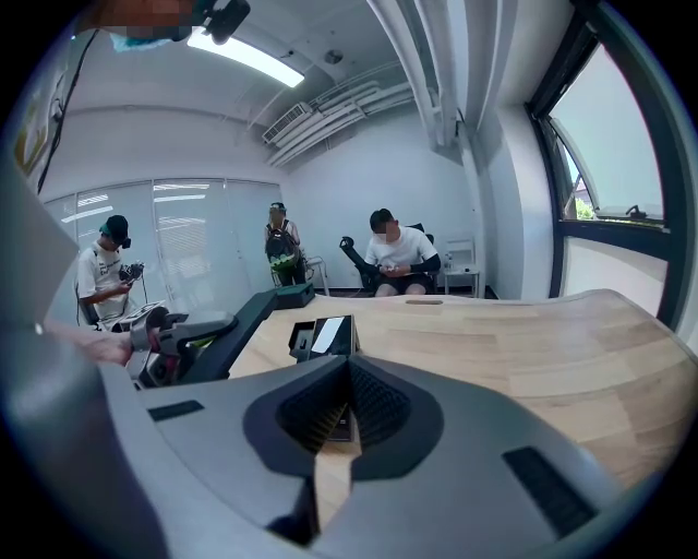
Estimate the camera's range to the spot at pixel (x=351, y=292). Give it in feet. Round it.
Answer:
Roughly 10 ft.
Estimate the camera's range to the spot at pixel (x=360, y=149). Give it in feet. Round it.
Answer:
Roughly 7 ft.
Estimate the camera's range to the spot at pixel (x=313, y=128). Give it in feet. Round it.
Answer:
Roughly 6 ft.
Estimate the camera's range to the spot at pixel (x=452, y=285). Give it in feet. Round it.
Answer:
Roughly 7 ft.
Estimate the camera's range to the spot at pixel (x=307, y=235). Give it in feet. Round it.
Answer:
Roughly 10 ft.
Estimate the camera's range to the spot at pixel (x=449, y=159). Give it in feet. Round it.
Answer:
Roughly 5 ft.
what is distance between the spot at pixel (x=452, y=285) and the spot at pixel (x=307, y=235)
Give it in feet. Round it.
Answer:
About 9 ft apart.
